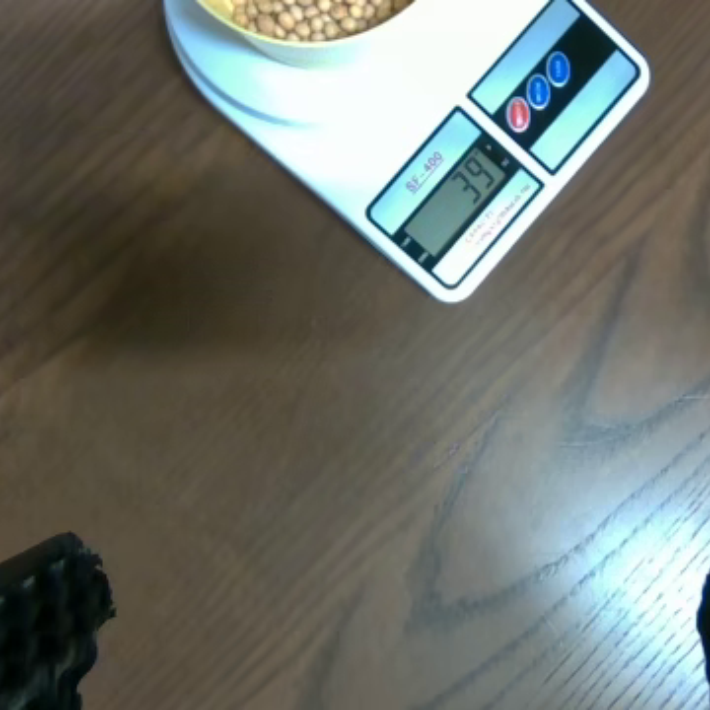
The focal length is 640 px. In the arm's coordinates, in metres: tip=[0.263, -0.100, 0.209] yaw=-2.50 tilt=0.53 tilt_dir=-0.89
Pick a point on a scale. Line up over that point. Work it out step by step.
Scale: pixel (438, 135)
Spot straight below the gripper: (414, 459)
Offset right in the image ≈ 0.010 m
Offset up in the image ≈ 0.151 m
Image right, in the arm's axes = (cos(yaw), sin(yaw)) = (cos(-2.50), sin(-2.50)) = (-0.801, -0.598)
Image up, in the arm's axes = (-sin(yaw), cos(yaw)) = (0.598, -0.801)
Move = offset right × image right + offset up × image up = 0.010 × (-0.801, -0.598) + 0.151 × (0.598, -0.801) = (0.082, -0.127) m
Target = tip + move = (0.263, -0.100) + (0.082, -0.127) = (0.345, -0.227) m
Distance to move = √(0.082² + (-0.127)²) = 0.151 m
Lined up before moving (within 0.02 m)? 0.151 ≥ 0.02, so no
